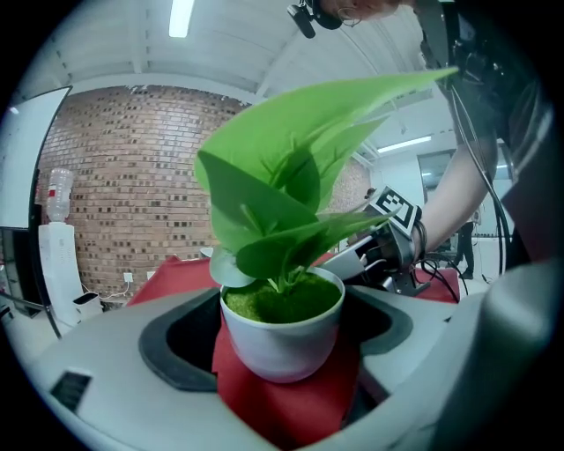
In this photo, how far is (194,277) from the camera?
315mm

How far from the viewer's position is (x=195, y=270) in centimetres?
35.0

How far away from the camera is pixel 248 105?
1.644 m
